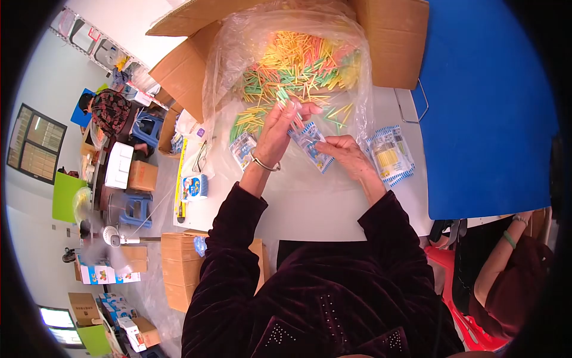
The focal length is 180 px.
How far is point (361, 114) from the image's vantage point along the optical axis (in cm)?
36.8

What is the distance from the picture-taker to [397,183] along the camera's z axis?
1.152 feet

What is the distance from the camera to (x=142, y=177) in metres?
1.386

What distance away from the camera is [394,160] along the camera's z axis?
0.340 m

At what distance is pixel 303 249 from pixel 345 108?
38.4 centimetres

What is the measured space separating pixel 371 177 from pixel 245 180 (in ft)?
0.759

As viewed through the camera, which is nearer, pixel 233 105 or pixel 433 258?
pixel 233 105

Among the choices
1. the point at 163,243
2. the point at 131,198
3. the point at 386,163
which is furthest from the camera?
the point at 131,198

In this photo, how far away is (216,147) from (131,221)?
208.7 cm

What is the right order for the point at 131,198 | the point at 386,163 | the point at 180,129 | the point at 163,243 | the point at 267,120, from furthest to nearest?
the point at 131,198
the point at 163,243
the point at 180,129
the point at 386,163
the point at 267,120

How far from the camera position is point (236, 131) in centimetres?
51.2

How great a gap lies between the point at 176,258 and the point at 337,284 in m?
0.701

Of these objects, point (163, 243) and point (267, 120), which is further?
point (163, 243)

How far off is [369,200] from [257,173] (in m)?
0.221

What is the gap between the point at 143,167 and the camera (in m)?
1.419

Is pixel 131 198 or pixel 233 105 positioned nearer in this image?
pixel 233 105

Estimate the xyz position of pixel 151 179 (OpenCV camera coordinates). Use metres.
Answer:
(-1.395, 0.013, 1.529)

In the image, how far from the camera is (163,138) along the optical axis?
104.3cm

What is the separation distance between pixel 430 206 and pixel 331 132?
0.298 metres

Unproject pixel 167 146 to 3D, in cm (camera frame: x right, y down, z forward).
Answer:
(-84.4, -22.7, 110.6)

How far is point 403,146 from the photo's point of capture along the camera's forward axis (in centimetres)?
34.7

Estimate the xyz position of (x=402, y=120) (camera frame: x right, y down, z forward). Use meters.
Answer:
(0.299, -0.146, 0.382)

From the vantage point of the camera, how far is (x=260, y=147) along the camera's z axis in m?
0.302
